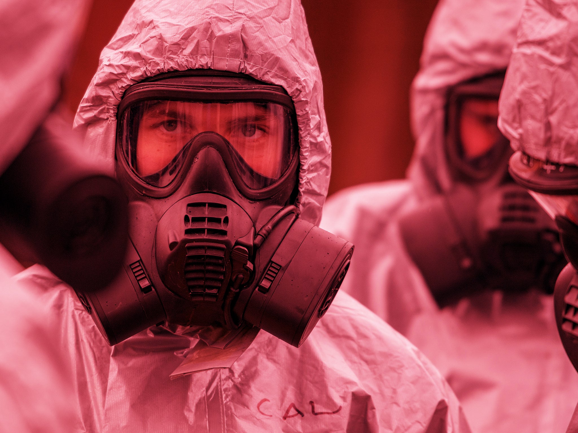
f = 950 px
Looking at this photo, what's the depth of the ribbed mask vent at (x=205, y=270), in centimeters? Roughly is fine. That's 80 cm.
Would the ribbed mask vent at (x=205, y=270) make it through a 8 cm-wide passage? Yes
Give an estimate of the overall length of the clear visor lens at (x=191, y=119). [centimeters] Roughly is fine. 15 cm.
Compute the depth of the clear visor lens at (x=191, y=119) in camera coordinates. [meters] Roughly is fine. 0.84 m from the camera.
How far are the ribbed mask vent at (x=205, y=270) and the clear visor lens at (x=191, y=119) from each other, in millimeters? It's about 137 mm.
